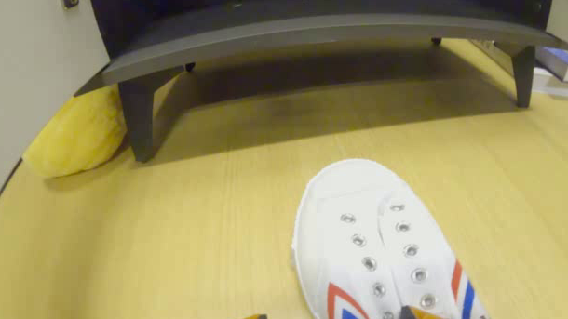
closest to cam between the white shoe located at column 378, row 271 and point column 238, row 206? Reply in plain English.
The white shoe located at column 378, row 271 is closer to the camera.
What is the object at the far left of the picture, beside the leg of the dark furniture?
It is a rounded yellow object that appears soft, although its exact identity is unclear.
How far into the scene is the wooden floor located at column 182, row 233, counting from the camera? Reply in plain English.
Maybe 20.3 centimeters.
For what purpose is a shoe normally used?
A shoe is normally worn on the foot to protect it while walking.
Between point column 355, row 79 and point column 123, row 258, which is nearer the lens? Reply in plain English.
Point column 123, row 258, it seems.
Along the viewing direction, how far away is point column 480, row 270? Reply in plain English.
Depth: 14.4 centimeters.
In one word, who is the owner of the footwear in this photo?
Unknown
